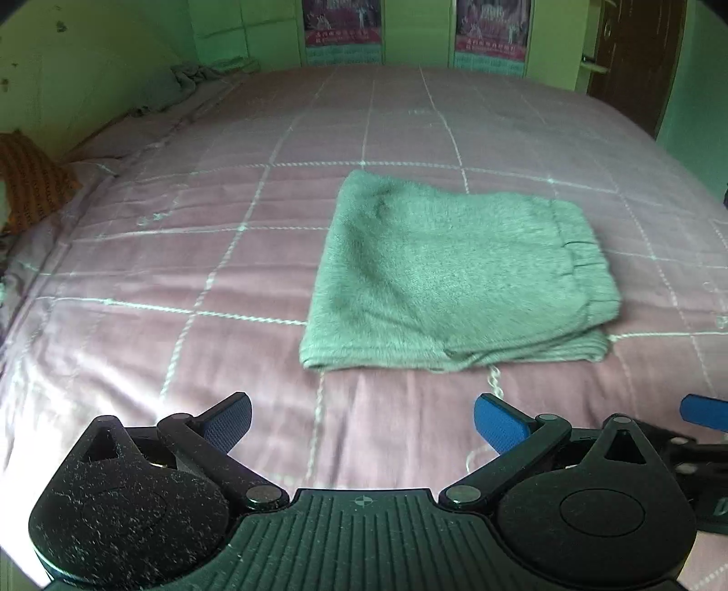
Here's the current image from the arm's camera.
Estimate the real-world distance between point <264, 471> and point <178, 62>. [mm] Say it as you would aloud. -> One thousand eight hundred fifty-three millimetres.
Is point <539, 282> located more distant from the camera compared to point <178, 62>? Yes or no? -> No.
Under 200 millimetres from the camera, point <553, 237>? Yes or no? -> No.
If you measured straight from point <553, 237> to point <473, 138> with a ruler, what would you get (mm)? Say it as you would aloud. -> Three hundred fifty millimetres.
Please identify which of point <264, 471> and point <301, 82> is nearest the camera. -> Point <264, 471>.
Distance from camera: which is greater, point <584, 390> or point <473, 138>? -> Point <473, 138>.
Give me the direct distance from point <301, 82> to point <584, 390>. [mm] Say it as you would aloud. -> One thousand one hundred twenty-six millimetres.
